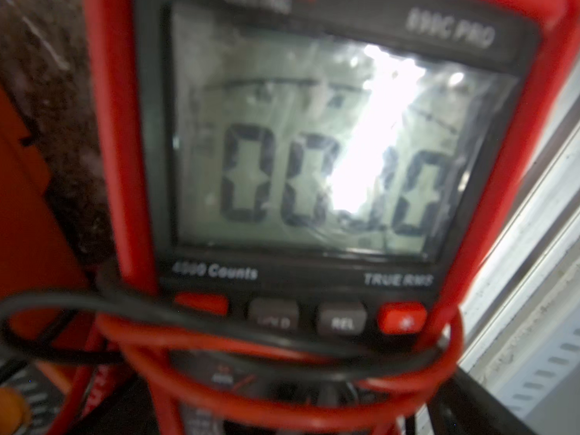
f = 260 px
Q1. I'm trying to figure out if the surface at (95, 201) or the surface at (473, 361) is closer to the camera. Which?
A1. The surface at (95, 201)

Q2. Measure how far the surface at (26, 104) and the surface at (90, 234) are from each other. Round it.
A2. 4 cm

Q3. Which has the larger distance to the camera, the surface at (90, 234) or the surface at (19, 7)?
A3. The surface at (90, 234)

